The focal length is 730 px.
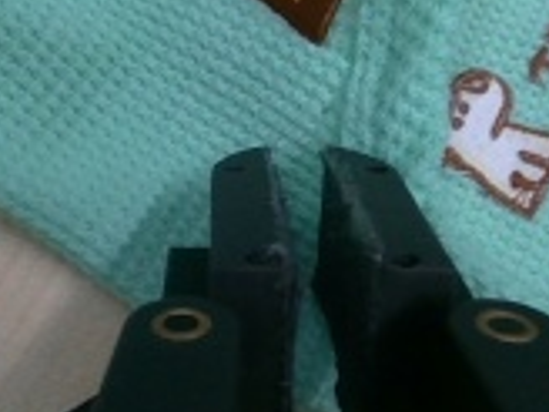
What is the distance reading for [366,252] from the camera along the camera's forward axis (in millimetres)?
76

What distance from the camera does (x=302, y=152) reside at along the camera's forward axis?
3.91 inches

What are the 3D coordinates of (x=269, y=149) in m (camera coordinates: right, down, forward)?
(-0.001, -0.008, 0.096)

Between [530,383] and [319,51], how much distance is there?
2.13 inches

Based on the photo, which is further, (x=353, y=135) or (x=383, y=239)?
(x=353, y=135)

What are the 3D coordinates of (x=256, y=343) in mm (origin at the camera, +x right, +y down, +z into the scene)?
(-2, 14, 75)

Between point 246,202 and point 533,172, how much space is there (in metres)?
0.045

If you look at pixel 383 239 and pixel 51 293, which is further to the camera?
pixel 51 293

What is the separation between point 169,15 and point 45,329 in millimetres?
50

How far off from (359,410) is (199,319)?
2.0 centimetres

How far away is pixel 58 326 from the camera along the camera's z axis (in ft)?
0.350

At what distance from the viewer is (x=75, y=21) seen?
0.322ft

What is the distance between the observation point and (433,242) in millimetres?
78

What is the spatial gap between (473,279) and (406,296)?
2.9 centimetres

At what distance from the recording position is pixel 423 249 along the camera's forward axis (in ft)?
0.250

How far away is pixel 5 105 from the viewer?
94 mm

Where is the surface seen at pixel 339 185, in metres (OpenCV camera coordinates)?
(0.008, -0.003, 0.088)

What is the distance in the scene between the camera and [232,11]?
0.330 ft

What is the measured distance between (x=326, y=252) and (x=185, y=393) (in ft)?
0.114

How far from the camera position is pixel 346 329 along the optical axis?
0.082 m

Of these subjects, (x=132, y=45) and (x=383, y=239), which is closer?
(x=383, y=239)
